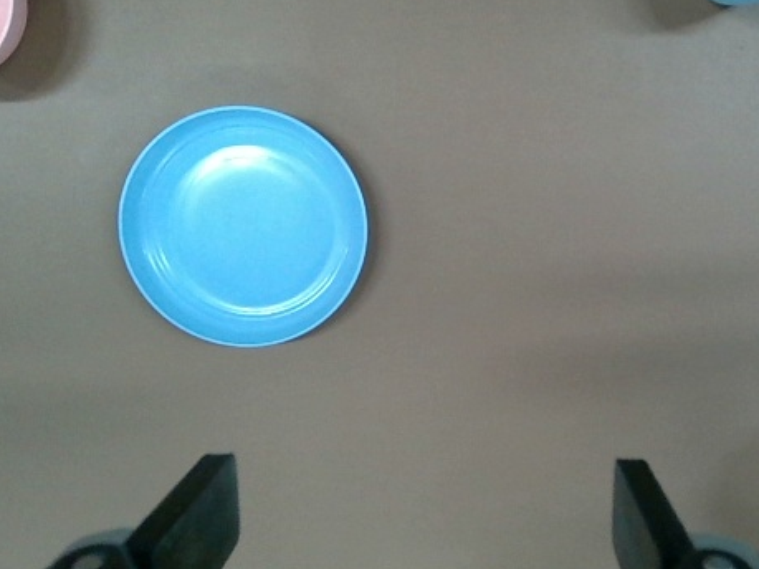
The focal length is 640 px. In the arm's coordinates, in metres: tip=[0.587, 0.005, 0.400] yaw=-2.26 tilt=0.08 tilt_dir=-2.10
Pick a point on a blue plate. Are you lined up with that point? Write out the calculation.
Blue plate: pixel (243, 212)
Going straight down, the gripper lands at: (419, 263)
Error right in the picture ≈ -0.145 m
Error up in the picture ≈ 0.046 m
Picture right, in the arm's axes = (cos(yaw), sin(yaw)) = (cos(-2.26), sin(-2.26)) = (-0.636, -0.772)
Picture up, in the arm's axes = (-sin(yaw), cos(yaw)) = (0.772, -0.636)
Move = error right · picture right + error up · picture up = -0.145 · (-0.636, -0.772) + 0.046 · (0.772, -0.636) = (0.128, 0.083) m
Goal = tip + move = (0.587, 0.005) + (0.128, 0.083) = (0.715, 0.088) m
Distance to move = √(0.128² + 0.083²) = 0.153 m
Lined up (within 0.02 m)? 0.153 ≥ 0.02, so no
